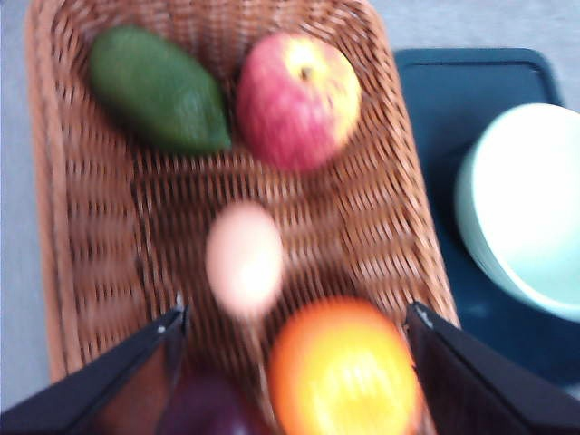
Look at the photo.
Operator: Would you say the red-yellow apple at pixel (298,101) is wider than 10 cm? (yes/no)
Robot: no
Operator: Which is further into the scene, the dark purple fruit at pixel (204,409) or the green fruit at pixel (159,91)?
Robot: the green fruit
